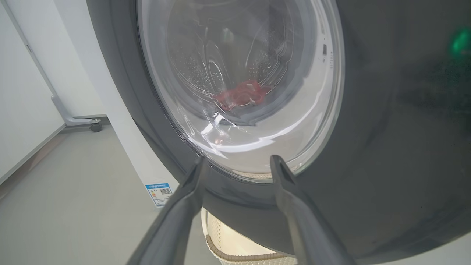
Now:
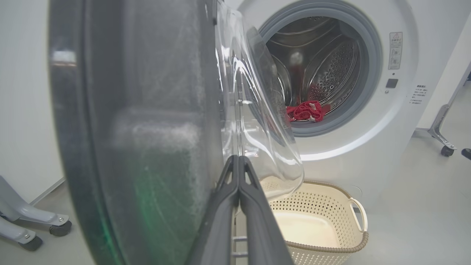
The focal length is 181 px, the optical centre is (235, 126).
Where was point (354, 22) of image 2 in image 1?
out of view
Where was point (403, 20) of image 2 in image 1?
out of view
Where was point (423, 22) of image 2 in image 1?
out of view
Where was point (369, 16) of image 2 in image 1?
out of view
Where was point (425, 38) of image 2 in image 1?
out of view
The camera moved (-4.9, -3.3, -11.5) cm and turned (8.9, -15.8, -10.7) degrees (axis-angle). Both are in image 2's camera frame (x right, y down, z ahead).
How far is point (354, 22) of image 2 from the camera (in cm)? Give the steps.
Same point in image 1: out of view, so can't triangulate
Depth ≈ 33.7 cm
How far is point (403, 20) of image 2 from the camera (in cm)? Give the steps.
Same point in image 1: out of view, so can't triangulate
Depth ≈ 30.8 cm
